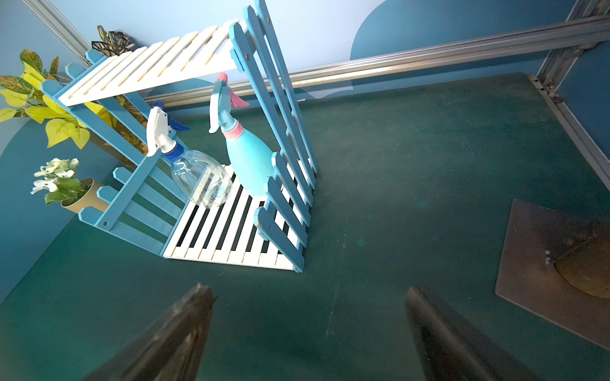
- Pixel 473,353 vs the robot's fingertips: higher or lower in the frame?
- Pixel 473,353 is lower in the frame.
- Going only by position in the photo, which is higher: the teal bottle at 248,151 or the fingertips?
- In the photo, the teal bottle at 248,151 appears higher than the fingertips.
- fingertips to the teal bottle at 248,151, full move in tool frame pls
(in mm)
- The gripper should go 99 mm left, 34 mm down and 291 mm forward.
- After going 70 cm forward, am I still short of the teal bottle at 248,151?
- No.
